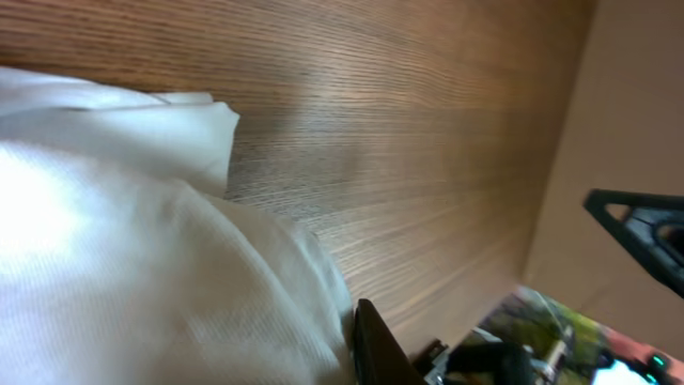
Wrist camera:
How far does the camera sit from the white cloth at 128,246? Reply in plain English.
Measured from the camera, the white cloth at 128,246 is 12.6 cm away.

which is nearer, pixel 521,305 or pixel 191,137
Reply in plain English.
Pixel 521,305 and pixel 191,137 differ in depth, and the closer of them is pixel 191,137.

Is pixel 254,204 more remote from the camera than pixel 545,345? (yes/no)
no

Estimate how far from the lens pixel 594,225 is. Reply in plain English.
The distance from the camera to pixel 594,225 is 66.9 cm.

